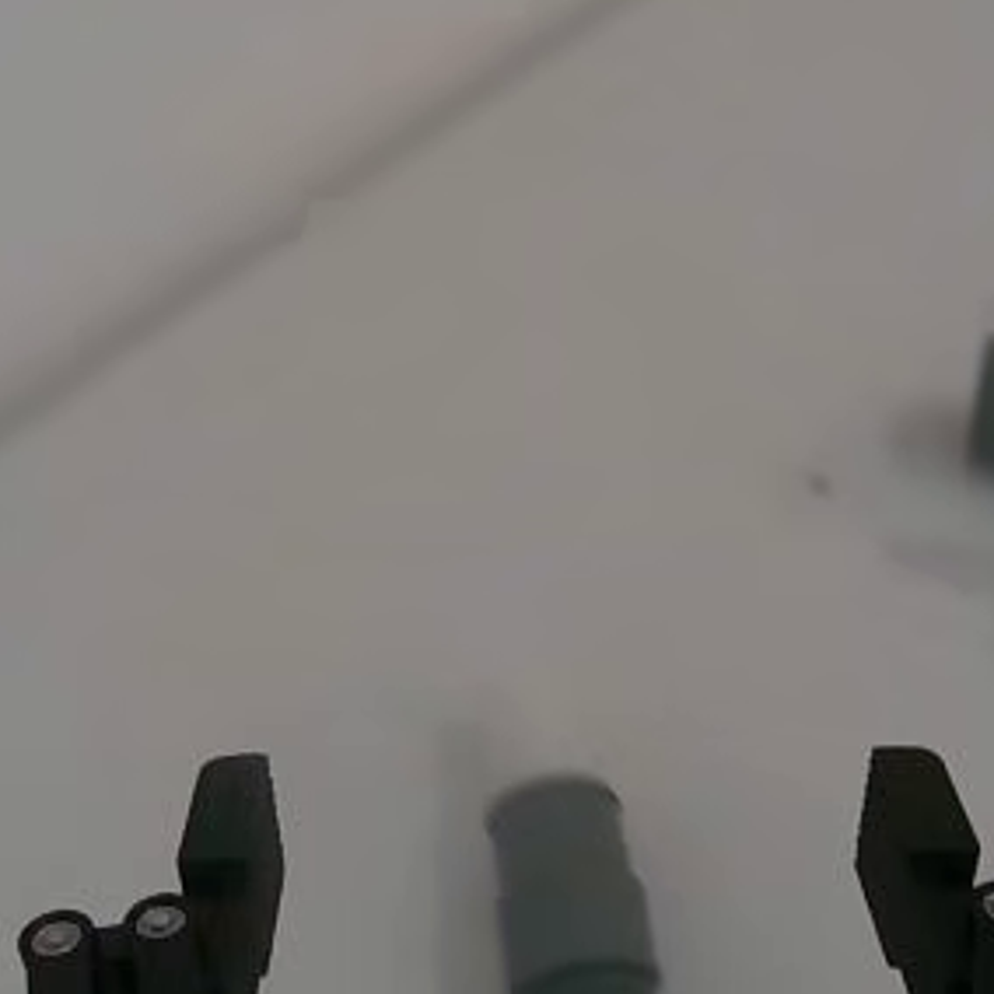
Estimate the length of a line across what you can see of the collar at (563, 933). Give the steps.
True size ≈ 2.8 cm
Edges: (502, 941), (648, 923)
Size in the image = √((648 − 502)² + (941 − 923)²) = 147 px
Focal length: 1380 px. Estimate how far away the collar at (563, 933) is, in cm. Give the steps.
Distance = focal length × true size / size in the image = 1380 × 2.8 / 147 = 26.3 cm
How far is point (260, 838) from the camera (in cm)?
15.8
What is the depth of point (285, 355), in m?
0.369
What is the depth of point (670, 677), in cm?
29.8
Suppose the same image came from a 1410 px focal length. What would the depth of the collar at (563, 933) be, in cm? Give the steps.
Distance = focal length × true size / size in the image = 1410 × 2.8 / 147 = 26.9 cm
